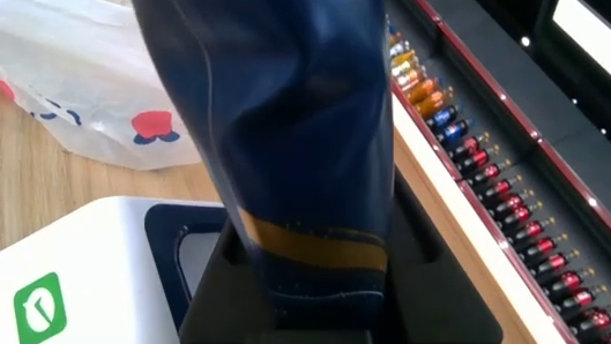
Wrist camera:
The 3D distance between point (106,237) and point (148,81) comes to nine centimetres.
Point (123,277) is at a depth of ten centimetres.
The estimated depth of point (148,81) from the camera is seventeen centimetres.
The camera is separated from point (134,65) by sixteen centimetres.
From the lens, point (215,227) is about fourteen centimetres away.
